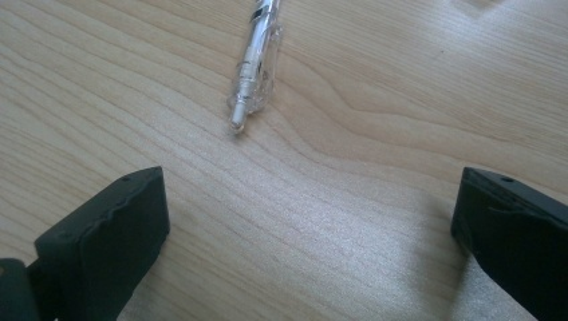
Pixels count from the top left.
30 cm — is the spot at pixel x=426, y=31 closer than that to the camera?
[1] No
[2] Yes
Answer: [2] Yes
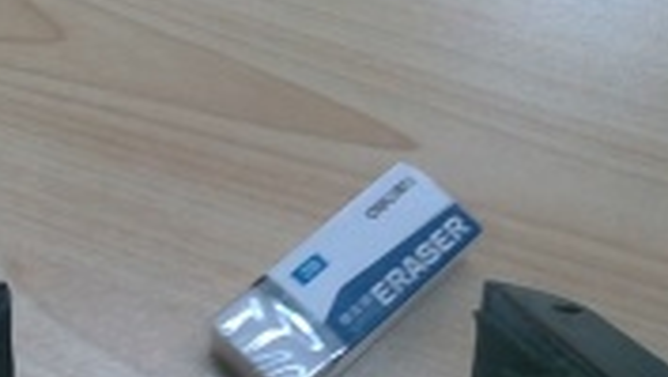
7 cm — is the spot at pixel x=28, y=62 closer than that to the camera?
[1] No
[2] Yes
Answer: [1] No
